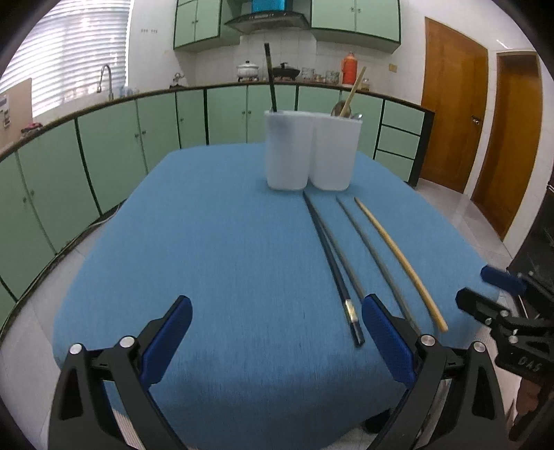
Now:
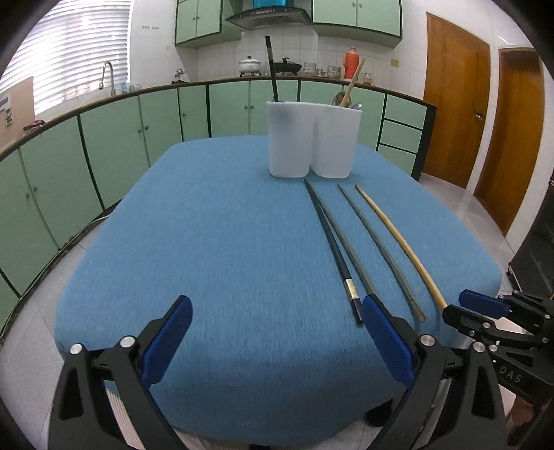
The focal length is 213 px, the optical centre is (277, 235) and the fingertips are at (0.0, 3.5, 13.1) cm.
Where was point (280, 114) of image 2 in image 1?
[279, 124]
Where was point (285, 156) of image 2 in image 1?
[283, 168]
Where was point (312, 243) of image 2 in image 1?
[311, 262]
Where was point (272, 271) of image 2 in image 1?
[270, 292]
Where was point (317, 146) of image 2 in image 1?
[316, 157]
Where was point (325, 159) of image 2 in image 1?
[324, 171]
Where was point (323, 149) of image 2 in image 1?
[321, 160]
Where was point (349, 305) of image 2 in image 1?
[348, 327]
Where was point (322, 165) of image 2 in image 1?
[321, 177]
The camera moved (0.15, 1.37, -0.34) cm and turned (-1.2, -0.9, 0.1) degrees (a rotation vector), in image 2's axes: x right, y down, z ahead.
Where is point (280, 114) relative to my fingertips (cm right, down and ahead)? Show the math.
Same point in image 1: (279, 124)
Lens distortion: too large to triangulate
Depth ≈ 26.5 cm
Right of the camera ≈ 0.5 cm
Down from the camera ≈ -17.2 cm
From the fingertips = (right, down, depth) - fingertips = (0.5, -17.2, 26.5) - (0.0, 3.5, 13.1) = (0.5, -20.7, 13.4) cm
Would the fingertips close on that exact spot? no
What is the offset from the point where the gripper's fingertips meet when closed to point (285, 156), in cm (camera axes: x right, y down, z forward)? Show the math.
Same point in image 1: (283, 168)
Lens distortion: small
With the camera's turn undone = (283, 168) rotated by (1.2, 0.9, -0.1) degrees = (286, 163)
Parallax in y = 163 - 156 = 7 px, too small to triangulate
Depth ≈ 31.0 cm
Right of the camera ≈ 1.3 cm
Down from the camera ≈ -12.1 cm
From the fingertips = (right, down, depth) - fingertips = (1.3, -12.1, 31.0) - (0.0, 3.5, 13.1) = (1.3, -15.6, 17.9) cm
Would the fingertips close on that exact spot? no
